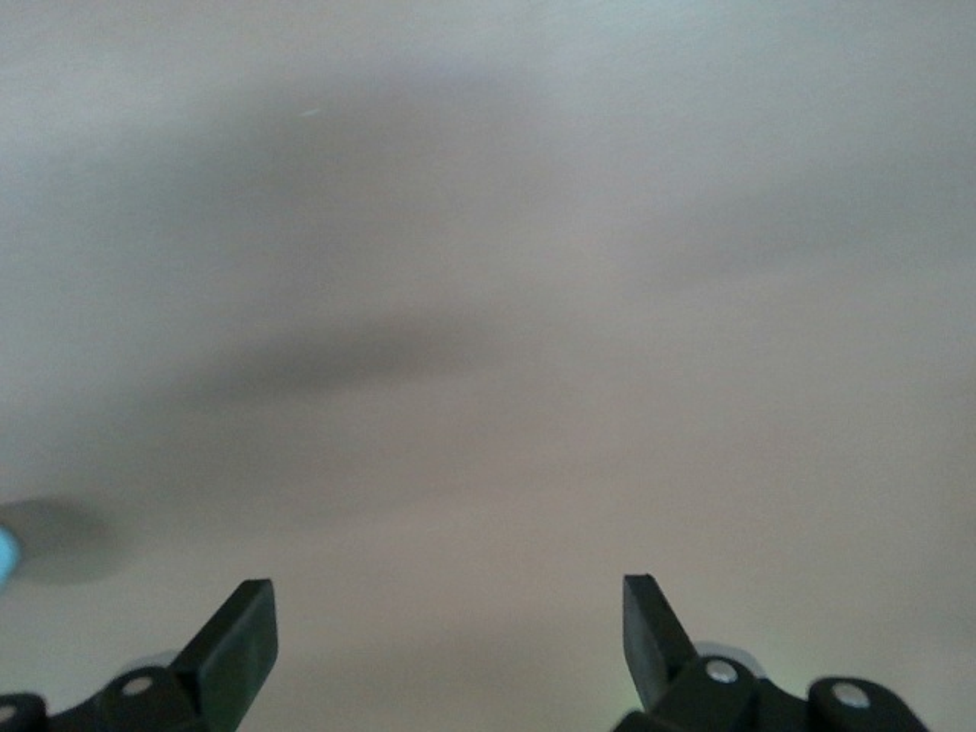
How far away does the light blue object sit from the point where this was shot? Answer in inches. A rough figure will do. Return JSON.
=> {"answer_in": 16}
